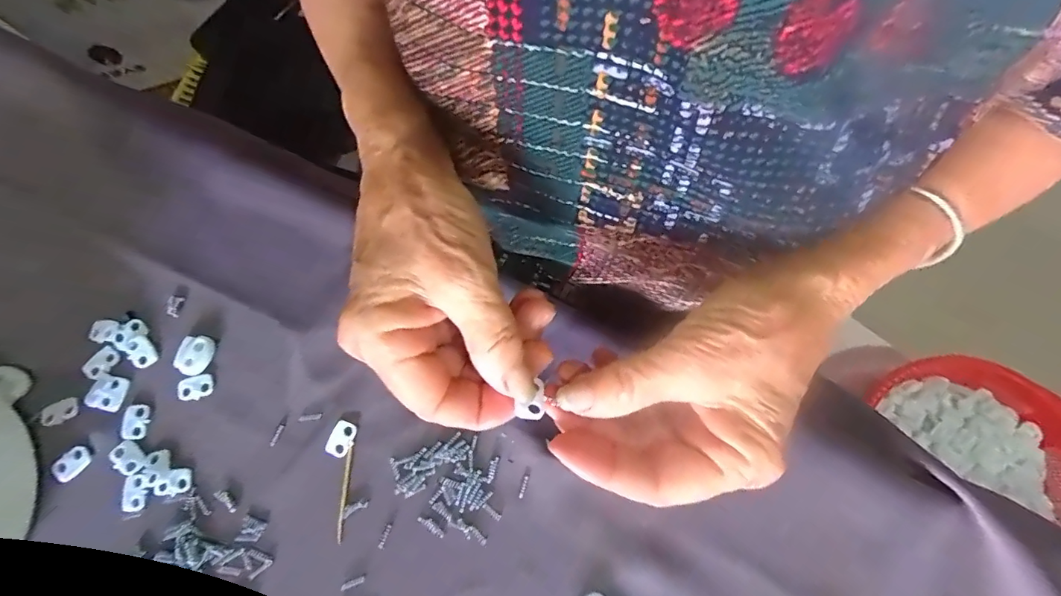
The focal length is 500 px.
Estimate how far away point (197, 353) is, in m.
0.279
